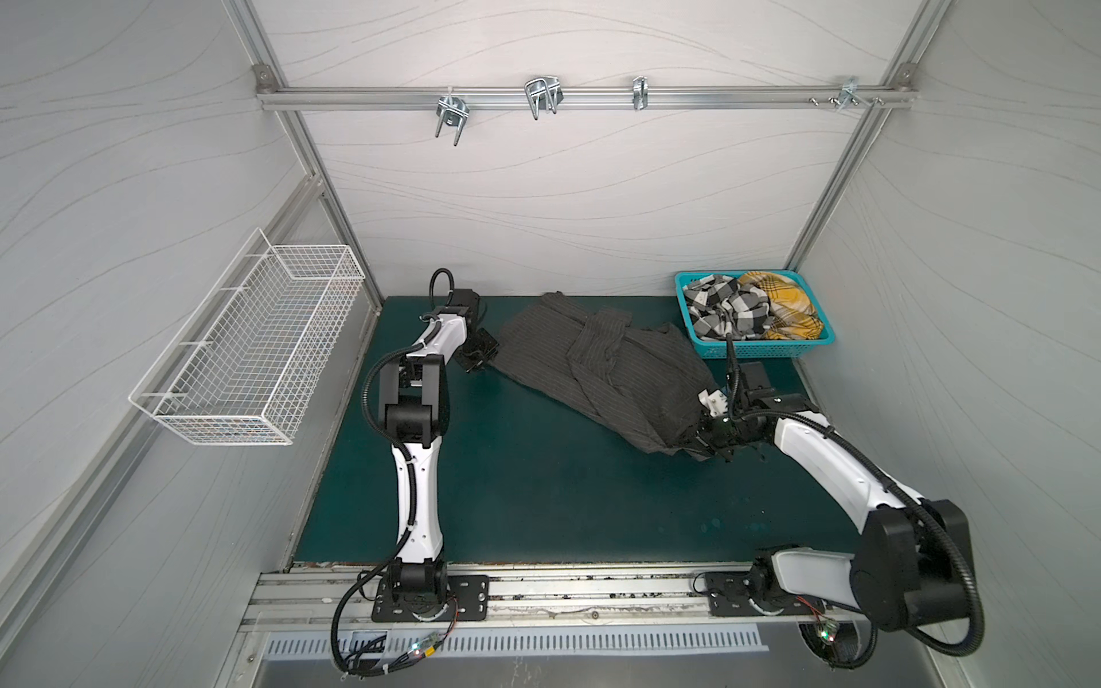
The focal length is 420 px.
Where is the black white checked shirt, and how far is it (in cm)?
(721, 307), 111.7 cm
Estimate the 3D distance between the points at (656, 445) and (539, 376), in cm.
34.5
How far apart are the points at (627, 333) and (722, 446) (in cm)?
44.0
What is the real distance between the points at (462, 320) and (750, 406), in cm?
52.8
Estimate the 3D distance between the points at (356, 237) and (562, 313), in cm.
58.3
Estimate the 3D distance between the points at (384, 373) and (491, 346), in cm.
37.7
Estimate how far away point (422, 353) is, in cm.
64.9
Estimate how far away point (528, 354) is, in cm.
110.1
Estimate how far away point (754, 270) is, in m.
1.173
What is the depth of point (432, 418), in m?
0.620
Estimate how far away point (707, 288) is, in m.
1.139
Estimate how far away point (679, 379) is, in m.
1.054
